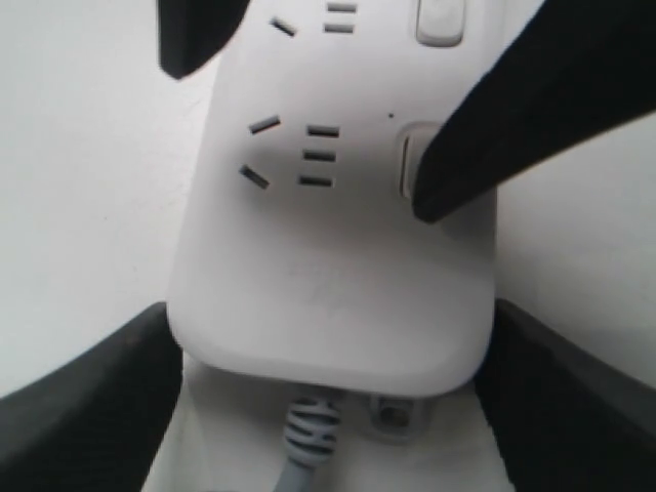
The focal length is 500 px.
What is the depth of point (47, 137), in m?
0.156
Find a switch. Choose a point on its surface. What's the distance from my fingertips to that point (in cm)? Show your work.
Where the fingertips would meet: pixel (333, 357), depth ≈ 12.0 cm
Switch: pixel (441, 19), depth ≈ 12.8 cm
Forward = object depth - fingertip depth = 12.8 - 12.0 = 0.8 cm
Right of the fingertips ≈ 2.7 cm
Down from the fingertips ≈ -8.3 cm
Distance = √(forward² + right² + down²) = √(0.8² + 2.7² + (-8.3)²) = 8.8 cm
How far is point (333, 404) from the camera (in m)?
0.104
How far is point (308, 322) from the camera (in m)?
0.101
